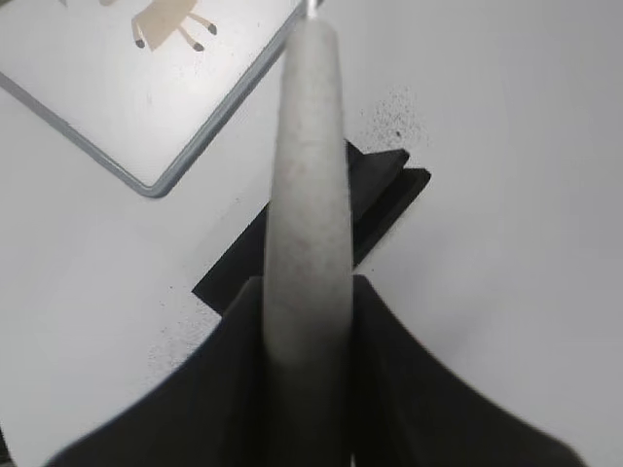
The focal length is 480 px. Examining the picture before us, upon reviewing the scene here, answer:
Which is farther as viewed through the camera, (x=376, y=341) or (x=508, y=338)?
(x=508, y=338)

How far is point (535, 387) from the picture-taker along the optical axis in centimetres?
38.1

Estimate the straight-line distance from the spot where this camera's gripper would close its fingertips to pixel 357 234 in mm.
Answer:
121

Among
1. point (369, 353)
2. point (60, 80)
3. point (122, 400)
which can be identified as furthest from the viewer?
point (122, 400)

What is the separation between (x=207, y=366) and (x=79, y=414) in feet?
1.13

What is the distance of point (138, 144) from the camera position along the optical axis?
1.107ft

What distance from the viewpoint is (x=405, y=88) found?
350 millimetres

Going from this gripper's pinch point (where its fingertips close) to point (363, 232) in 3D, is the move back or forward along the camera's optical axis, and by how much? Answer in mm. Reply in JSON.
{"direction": "forward", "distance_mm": 117}

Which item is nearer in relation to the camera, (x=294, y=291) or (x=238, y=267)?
(x=294, y=291)

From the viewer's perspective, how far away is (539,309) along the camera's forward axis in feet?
1.23

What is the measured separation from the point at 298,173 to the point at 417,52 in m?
0.28

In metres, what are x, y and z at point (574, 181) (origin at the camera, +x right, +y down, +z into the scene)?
(0.198, -0.026, 0.365)

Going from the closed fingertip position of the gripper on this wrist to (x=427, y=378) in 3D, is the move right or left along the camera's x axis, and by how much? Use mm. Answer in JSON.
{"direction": "right", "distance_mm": 19}

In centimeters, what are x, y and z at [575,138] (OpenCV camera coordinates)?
(19.7, -5.8, 36.1)

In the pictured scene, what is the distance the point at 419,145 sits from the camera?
13.97 inches

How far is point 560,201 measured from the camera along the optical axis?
1.200ft

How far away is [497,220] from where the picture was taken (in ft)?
1.20

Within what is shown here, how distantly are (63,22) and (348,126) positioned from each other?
0.21 m

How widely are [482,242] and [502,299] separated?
48mm

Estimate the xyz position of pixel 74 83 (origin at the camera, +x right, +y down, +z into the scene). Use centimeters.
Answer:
(-16.4, -9.1, 33.1)

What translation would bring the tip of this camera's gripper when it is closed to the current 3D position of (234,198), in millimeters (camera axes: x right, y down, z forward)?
(-57, -38, 230)

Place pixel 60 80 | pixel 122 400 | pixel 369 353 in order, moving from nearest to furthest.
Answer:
pixel 369 353, pixel 60 80, pixel 122 400

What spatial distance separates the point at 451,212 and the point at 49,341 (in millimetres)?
312

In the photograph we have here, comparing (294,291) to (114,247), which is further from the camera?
(114,247)

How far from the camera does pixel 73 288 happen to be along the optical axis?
0.35 meters

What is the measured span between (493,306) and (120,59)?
32.7cm

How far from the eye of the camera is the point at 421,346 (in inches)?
3.40
